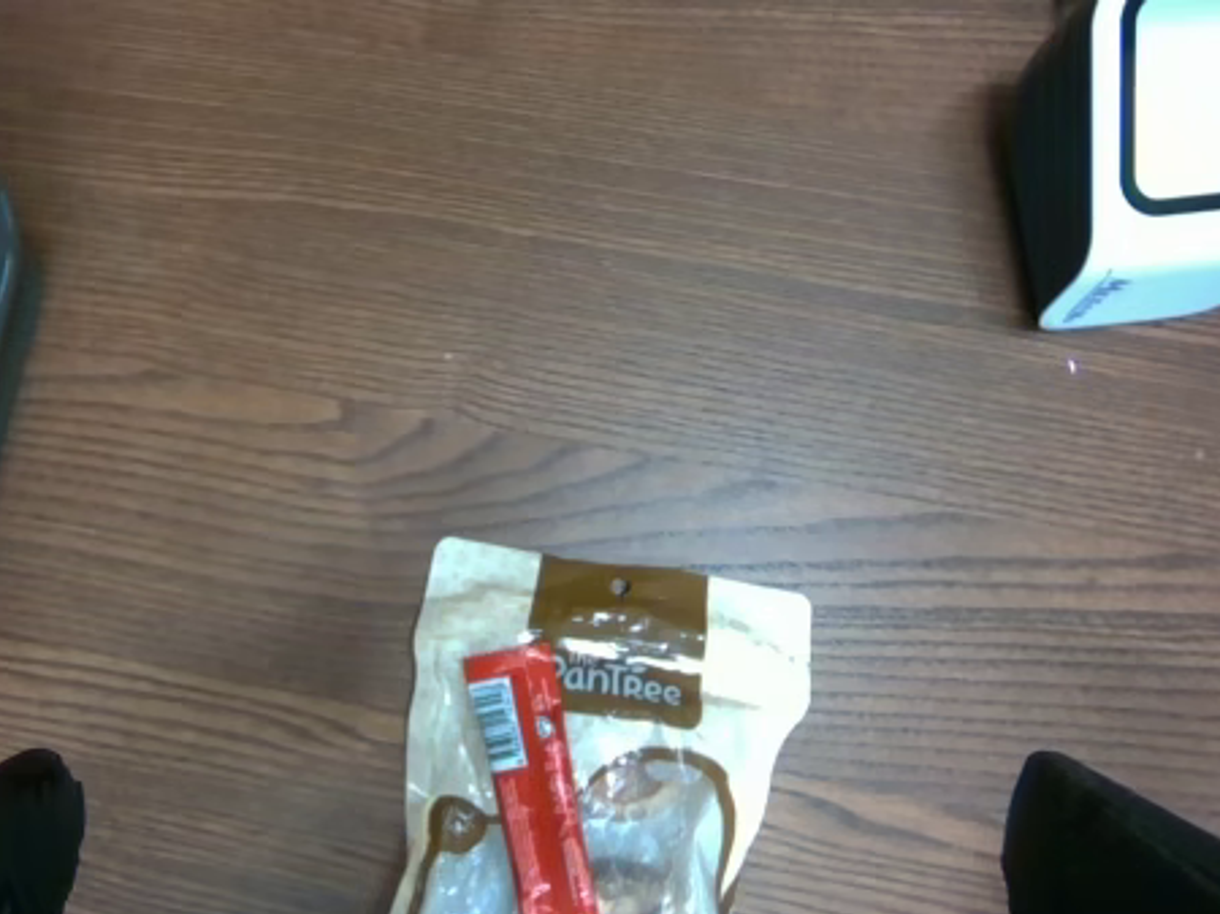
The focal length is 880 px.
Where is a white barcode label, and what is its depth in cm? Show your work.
Position in the image: (489, 692)
Edges: (488, 679), (510, 769)
Span in pixels = √((510 - 488)² + (769 - 679)²) = 93 px
True span ≈ 3.3 cm
Distance from the camera = focal length × true span / span in pixels = 880 × 3.3 / 93 = 31.2 cm
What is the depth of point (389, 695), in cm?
35.7
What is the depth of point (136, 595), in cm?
36.3
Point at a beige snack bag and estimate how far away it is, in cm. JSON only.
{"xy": [681, 646], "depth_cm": 34.6}
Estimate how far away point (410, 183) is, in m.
0.40
